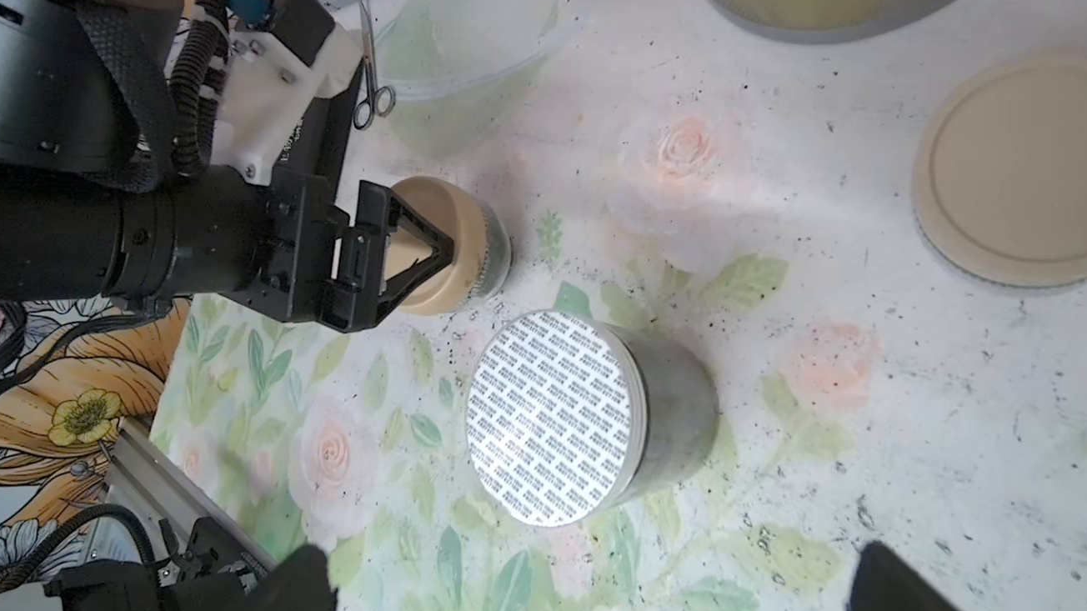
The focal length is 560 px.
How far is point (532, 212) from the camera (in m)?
0.407
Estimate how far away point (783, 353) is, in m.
0.306
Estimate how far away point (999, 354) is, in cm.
26.1
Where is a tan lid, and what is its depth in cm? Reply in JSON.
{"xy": [1051, 166], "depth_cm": 20.7}
